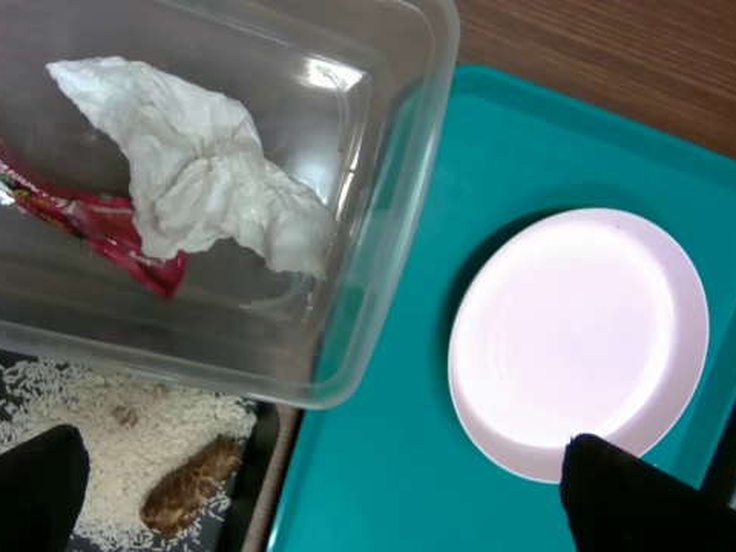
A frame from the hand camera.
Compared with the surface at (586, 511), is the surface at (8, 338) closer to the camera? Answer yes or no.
No.
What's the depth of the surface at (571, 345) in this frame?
Around 36 cm.
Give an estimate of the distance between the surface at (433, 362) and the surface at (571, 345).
Around 10 cm.
